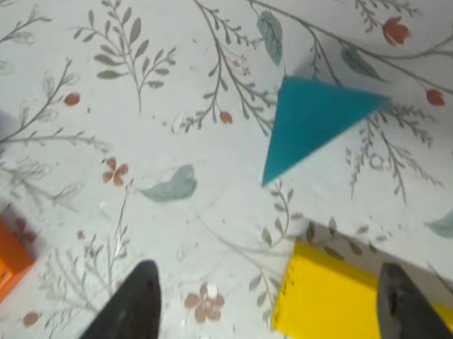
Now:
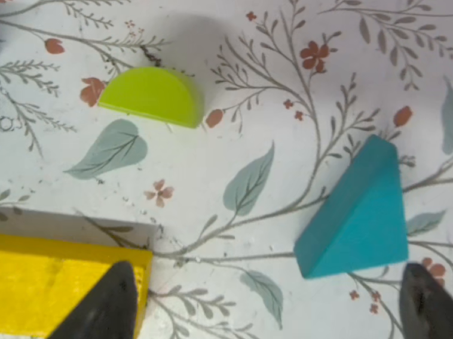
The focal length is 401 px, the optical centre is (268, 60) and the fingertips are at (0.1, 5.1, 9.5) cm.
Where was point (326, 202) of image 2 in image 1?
out of view
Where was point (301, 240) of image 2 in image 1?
out of view
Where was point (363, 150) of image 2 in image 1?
out of view
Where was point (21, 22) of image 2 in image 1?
[407, 67]
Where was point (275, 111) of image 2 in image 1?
out of view
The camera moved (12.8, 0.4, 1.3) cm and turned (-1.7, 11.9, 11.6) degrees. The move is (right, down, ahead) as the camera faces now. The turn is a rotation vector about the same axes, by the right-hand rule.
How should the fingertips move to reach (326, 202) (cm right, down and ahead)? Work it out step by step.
Same point in image 1: out of view, so can't triangulate
Depth ~ 17.6 cm
Right of the camera ~ 2.6 cm
Down from the camera ~ 5.8 cm
From the fingertips = (right, down, depth) - fingertips = (2.6, 5.8, 17.6) - (0.1, 5.1, 9.5) = (2.5, 0.7, 8.1) cm
Between the fingers? no
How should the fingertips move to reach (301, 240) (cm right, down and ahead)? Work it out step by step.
Same point in image 1: out of view, so can't triangulate
Depth ~ 17.3 cm
Right of the camera ~ 1.4 cm
Down from the camera ~ 7.3 cm
From the fingertips = (right, down, depth) - fingertips = (1.4, 7.3, 17.3) - (0.1, 5.1, 9.5) = (1.3, 2.2, 7.8) cm
Between the fingers? no
